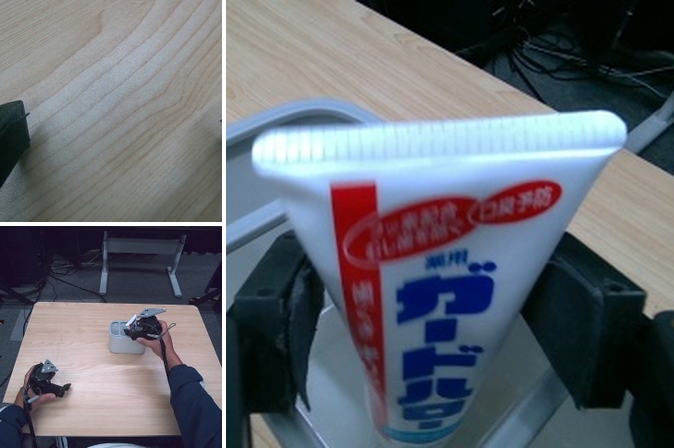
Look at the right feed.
Question: Along the viewing direction, how far away is the point at (291, 73)?
a. 21.1cm
b. 32.4cm
Answer: b

Question: How much depth separates the point at (598, 289) from the point at (476, 116)?
a. 25.8cm
b. 39.8cm
Answer: a

Question: Range to the point at (497, 94)?
a. 22.1cm
b. 35.4cm
Answer: b

Question: How far does the point at (306, 36) sit from the point at (325, 92)?
a. 26.3cm
b. 12.8cm
c. 8.9cm
d. 18.3cm
Answer: c

